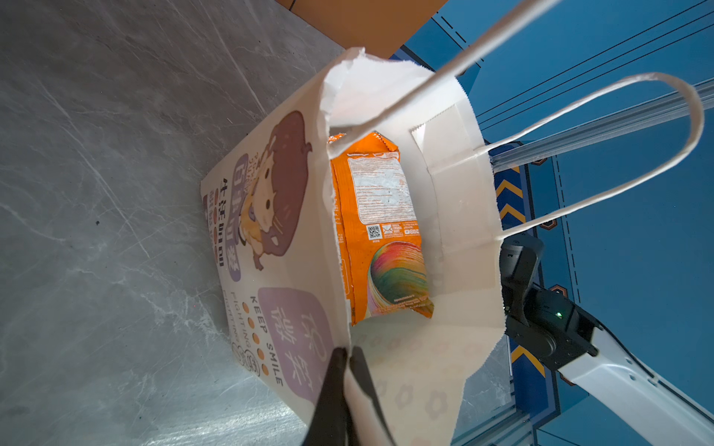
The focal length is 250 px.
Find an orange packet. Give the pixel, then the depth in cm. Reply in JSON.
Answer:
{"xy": [382, 231], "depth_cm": 22.0}

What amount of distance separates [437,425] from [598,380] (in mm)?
288

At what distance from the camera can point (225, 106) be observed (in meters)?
0.343

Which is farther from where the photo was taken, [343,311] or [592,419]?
[592,419]

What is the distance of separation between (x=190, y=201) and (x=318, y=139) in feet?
0.886

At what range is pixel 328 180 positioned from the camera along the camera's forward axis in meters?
0.096

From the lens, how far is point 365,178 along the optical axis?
22.9cm

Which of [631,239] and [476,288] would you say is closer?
[476,288]

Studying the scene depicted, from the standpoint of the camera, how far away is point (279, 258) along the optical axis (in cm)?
13.3

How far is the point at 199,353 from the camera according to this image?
283mm

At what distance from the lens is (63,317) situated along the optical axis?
0.747ft

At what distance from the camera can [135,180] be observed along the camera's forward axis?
0.273 metres

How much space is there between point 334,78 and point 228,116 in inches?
11.53

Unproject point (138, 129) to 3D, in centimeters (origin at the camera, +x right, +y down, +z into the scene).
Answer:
(-24.1, -9.6, 28.2)

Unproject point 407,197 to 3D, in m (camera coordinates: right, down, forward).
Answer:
(0.054, -0.020, 0.241)

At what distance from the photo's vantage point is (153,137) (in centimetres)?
28.9

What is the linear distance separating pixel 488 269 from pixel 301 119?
0.675 ft

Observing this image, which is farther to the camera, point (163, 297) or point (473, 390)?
point (473, 390)
